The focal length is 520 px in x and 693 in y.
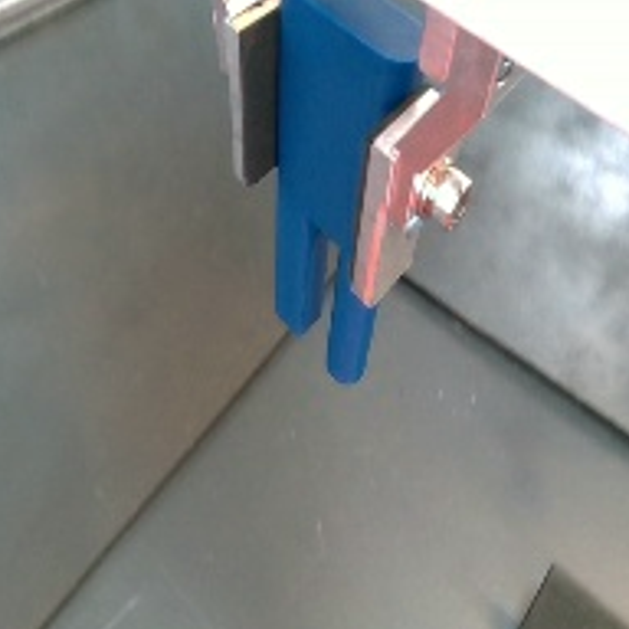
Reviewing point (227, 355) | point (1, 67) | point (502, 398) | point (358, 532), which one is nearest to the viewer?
point (1, 67)

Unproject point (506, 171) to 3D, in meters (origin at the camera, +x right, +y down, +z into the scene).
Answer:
(0.147, -0.082, 0.402)

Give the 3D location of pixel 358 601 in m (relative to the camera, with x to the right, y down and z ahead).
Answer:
(0.026, 0.126, 0.303)

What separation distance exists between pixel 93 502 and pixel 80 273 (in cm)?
10.1

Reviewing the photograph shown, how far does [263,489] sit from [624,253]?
0.280 m

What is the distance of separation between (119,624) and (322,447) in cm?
14.9

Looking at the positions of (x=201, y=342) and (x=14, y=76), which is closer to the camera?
(x=14, y=76)

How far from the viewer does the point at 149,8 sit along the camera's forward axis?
328 millimetres

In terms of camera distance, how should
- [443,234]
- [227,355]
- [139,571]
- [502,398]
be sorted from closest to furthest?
[139,571] < [227,355] < [502,398] < [443,234]

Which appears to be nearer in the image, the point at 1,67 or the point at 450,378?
the point at 1,67

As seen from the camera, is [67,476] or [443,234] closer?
[67,476]

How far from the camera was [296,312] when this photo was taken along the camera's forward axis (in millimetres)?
190

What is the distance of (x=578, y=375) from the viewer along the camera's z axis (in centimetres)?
37.8

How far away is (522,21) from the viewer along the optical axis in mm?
74

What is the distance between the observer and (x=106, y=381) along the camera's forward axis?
300mm

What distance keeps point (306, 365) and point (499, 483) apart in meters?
0.146

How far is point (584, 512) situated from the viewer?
344 mm

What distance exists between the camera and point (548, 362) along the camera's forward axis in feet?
1.266

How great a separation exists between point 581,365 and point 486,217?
0.347ft

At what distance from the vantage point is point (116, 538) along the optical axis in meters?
0.302

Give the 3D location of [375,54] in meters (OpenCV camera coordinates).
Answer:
(0.013, -0.043, 0.113)

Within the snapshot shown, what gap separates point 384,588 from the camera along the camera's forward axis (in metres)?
0.308

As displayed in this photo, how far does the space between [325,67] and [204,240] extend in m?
0.234
